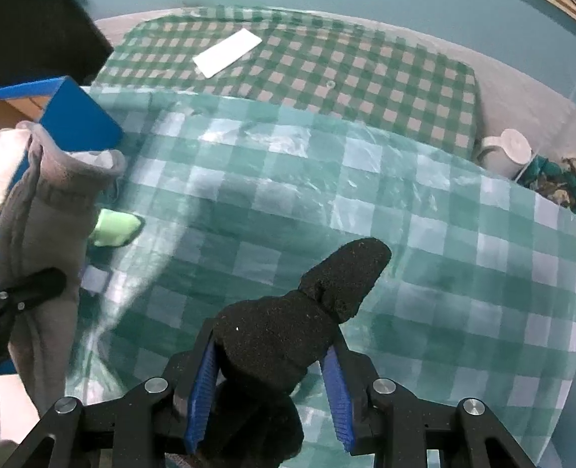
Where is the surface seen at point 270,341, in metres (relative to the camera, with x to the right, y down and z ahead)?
(-0.005, 0.034, 0.095)

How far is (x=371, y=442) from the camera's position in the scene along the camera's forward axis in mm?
61

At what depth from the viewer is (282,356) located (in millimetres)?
93

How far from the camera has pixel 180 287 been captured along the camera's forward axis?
0.848 ft

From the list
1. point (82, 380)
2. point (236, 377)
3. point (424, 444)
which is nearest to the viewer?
point (424, 444)

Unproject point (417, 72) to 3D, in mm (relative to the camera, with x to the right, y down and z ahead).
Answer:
(334, -413, 667)

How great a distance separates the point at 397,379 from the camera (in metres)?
0.22

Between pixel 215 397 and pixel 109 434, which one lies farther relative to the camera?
pixel 215 397

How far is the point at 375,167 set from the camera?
0.879 feet

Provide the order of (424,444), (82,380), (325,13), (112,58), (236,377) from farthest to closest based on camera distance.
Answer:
(112,58) → (325,13) → (82,380) → (236,377) → (424,444)

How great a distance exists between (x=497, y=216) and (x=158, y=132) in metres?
0.35

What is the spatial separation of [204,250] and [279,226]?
0.229 ft

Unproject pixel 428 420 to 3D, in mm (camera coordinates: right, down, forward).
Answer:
(38, 48, 64)

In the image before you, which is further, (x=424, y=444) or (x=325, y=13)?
(x=325, y=13)

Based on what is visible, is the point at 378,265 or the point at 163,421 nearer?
the point at 163,421

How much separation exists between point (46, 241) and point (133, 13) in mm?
1155

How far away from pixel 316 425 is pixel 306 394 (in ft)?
0.10

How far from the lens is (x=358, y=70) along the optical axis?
2.276 feet

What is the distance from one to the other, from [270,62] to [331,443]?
79.5 centimetres

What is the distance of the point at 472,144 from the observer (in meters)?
0.60

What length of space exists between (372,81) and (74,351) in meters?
0.79

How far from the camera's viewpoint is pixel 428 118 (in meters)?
0.64

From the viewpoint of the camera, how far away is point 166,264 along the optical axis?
265 millimetres
